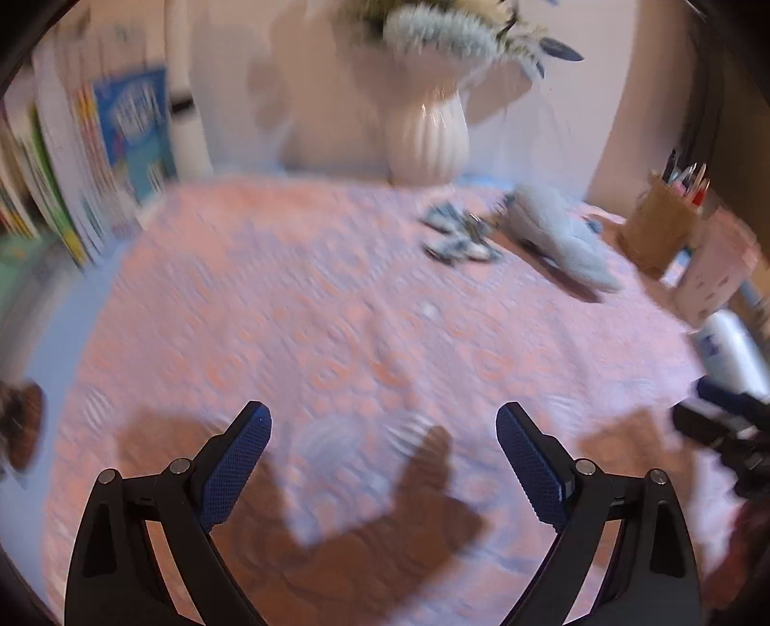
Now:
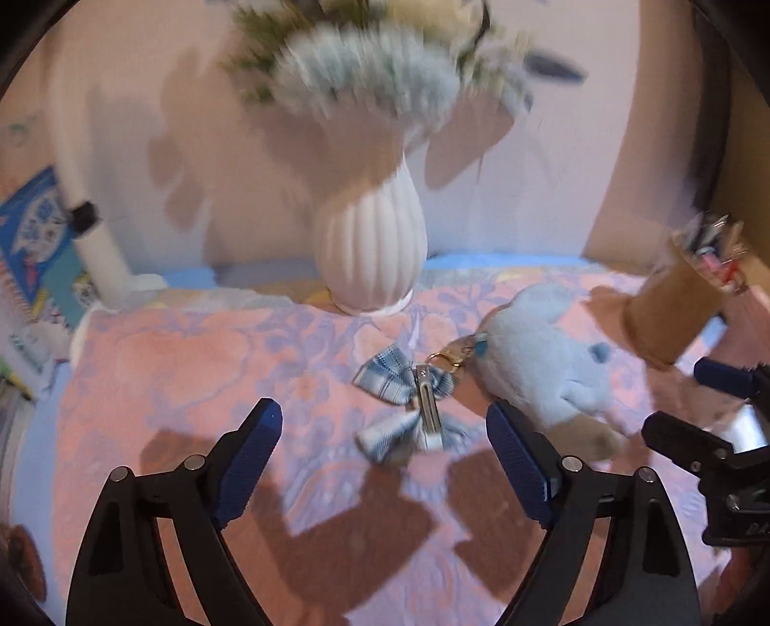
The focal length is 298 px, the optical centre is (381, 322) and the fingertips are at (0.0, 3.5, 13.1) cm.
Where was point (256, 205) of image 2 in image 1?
[335, 119]
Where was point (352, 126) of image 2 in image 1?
[430, 63]
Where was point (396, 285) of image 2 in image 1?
[448, 171]
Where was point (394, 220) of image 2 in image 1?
[452, 127]
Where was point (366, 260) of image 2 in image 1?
[431, 147]
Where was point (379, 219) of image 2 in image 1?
[442, 124]
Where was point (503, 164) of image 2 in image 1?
[522, 115]
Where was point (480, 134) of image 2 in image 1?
[506, 91]
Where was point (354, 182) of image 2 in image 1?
[427, 99]
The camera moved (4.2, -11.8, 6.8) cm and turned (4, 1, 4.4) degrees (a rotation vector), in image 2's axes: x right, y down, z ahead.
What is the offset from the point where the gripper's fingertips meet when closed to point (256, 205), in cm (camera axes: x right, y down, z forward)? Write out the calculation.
In image 1: (335, 119)
Lens distortion: large, but it has little effect on this depth
Corrected for the turn = (335, 119) rotated by (-4, -1, -4.4) degrees = (318, 152)
Parallax in x = 318 - 256 = 62 px
Pixels from centre = 318 - 381 = -63 px
Depth = (focal length * move right - pixels from centre * move ahead) / parallax = (298 * 4.2 - (-63) * 6.8) / 62 = (1251.6 - (-428.4)) / 62 = 1680 / 62 = 27.1 cm
Right of the camera ≈ -12.9 cm
Down from the camera ≈ -12.0 cm
From the fingertips = (right, down, depth) - fingertips = (-12.9, -12.0, 27.1) - (0.0, 3.5, 13.1) = (-12.9, -15.5, 14.0) cm
Would closing now pinch that exact spot? no
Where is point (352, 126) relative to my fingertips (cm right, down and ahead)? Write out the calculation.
In image 1: (430, 63)
Lens distortion: too large to triangulate
Depth ≈ 14.3 cm
Right of the camera ≈ -1.7 cm
Down from the camera ≈ -11.2 cm
From the fingertips = (right, down, depth) - fingertips = (-1.7, -11.2, 14.3) - (0.0, 3.5, 13.1) = (-1.7, -14.7, 1.2) cm
Would closing now pinch that exact spot? no
